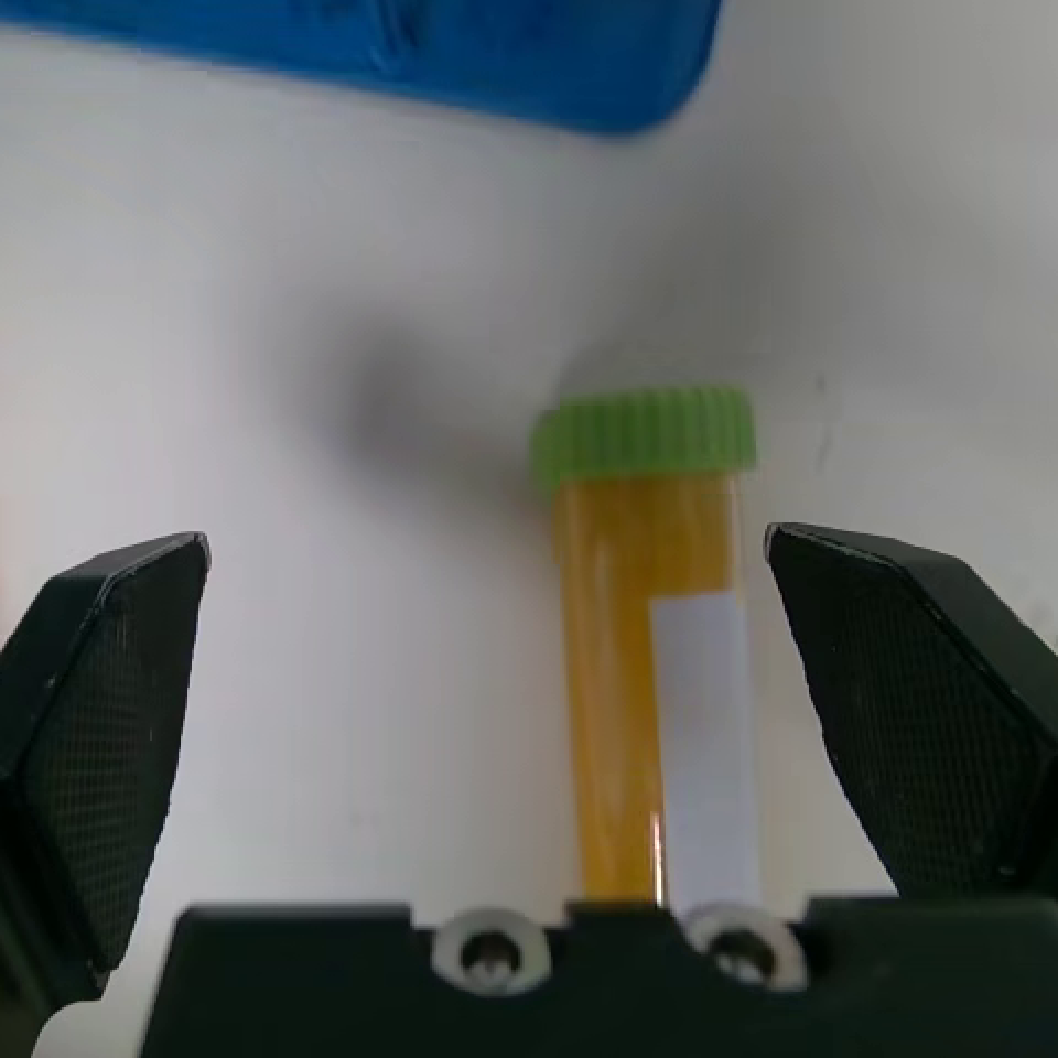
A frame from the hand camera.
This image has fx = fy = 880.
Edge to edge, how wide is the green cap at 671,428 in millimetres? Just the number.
13
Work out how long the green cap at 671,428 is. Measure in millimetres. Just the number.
34
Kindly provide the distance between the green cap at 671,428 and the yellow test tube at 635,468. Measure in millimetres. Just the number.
8
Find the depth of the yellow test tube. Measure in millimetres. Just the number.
132
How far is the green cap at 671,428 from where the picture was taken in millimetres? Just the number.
130
